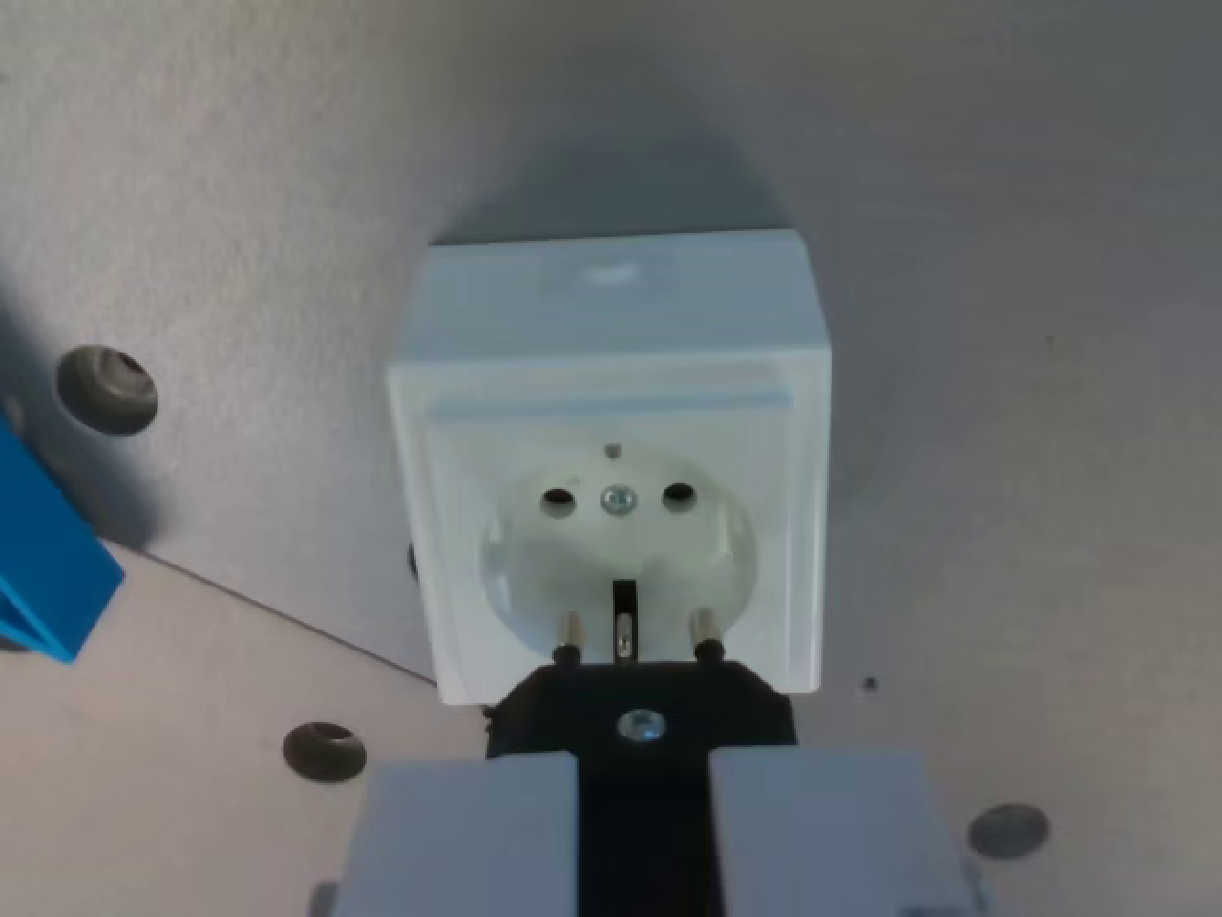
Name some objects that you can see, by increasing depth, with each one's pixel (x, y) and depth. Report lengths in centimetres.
- white power socket: [575, 419], 15.5 cm
- blue plastic block: [58, 579], 20.4 cm

